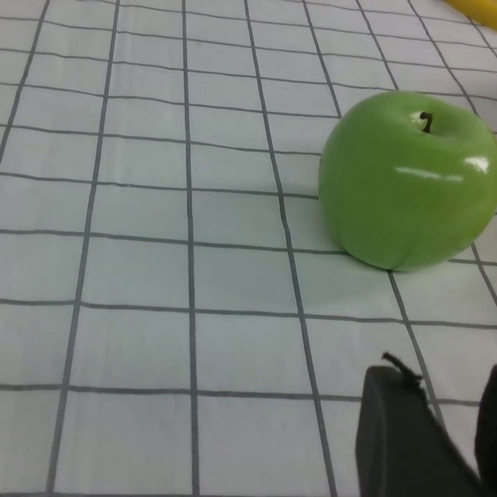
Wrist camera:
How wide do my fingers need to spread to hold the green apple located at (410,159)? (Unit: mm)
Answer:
76 millimetres.
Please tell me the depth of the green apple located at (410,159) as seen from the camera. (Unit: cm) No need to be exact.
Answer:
25 centimetres.
